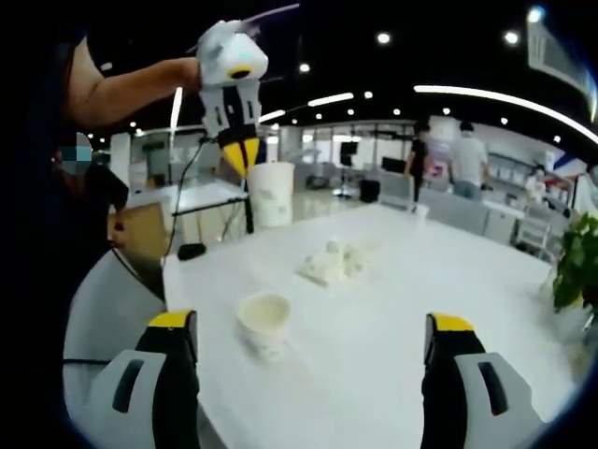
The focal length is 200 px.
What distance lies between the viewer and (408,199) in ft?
6.739

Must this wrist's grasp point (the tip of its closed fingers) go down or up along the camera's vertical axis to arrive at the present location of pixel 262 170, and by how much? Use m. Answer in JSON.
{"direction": "up", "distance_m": 0.130}

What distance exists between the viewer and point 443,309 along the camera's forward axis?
1.124ft

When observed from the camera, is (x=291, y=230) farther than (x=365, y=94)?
No

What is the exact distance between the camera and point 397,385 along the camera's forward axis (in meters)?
0.199

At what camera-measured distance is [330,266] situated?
447 millimetres

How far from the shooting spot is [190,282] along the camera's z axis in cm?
42.1

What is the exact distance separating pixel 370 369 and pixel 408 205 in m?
2.165

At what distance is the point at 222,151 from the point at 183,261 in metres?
0.433

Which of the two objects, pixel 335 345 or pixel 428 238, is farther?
pixel 428 238

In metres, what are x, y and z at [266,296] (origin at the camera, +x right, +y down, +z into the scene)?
(-0.061, 0.100, 0.271)

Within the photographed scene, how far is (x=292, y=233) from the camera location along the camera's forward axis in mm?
747

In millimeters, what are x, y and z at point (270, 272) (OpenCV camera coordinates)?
(-98, 115, 493)

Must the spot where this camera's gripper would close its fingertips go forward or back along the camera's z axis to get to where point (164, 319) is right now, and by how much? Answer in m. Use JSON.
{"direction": "back", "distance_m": 0.054}

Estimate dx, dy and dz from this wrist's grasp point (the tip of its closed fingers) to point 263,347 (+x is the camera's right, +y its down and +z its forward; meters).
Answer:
(-0.074, 0.108, 0.103)

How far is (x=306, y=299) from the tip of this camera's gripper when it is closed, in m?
0.289

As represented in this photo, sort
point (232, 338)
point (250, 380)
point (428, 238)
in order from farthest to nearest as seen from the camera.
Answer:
point (428, 238) > point (232, 338) > point (250, 380)

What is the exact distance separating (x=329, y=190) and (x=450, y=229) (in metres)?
4.723

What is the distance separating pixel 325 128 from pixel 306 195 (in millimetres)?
2123

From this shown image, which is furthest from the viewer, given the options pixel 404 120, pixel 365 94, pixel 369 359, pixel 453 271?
pixel 404 120

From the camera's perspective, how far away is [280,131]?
519.8cm

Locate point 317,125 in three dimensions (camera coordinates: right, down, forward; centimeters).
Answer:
(24.6, -296.2, 522.9)

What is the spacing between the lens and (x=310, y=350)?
10.92 inches

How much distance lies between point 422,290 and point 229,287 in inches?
18.39

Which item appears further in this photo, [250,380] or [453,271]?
[453,271]

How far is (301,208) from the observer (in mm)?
4136

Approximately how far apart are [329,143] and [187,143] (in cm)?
418.9
